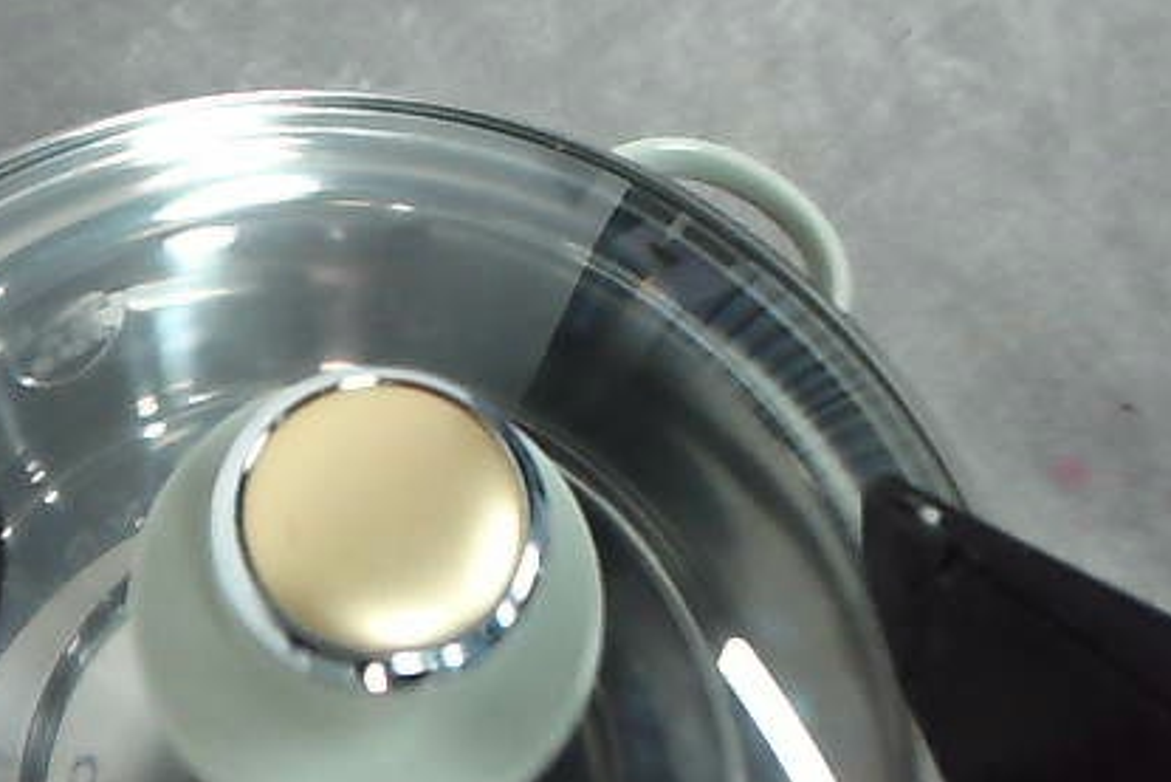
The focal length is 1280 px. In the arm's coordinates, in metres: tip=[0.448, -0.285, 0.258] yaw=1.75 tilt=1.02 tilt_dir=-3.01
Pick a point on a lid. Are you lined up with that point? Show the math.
Lid: at (328, 520)
Where the gripper would land if lowered straight down: (411, 670)
Offset right in the picture ≈ -0.012 m
Offset up in the picture ≈ 0.019 m
Picture right, in the arm's axes = (cos(yaw), sin(yaw)) = (cos(1.75), sin(1.75)) = (-0.178, 0.984)
Picture up, in the arm's axes = (-sin(yaw), cos(yaw)) = (-0.984, -0.178)
Move = offset right × picture right + offset up × picture up = -0.012 × (-0.178, 0.984) + 0.019 × (-0.984, -0.178) = (-0.017, -0.015) m
Goal = tip + move = (0.448, -0.285) + (-0.017, -0.015) = (0.431, -0.300) m
Length of the move = √((-0.017)² + (-0.015)²) = 0.023 m
Lined up (within 0.02 m)? 0.023 ≥ 0.02, so no
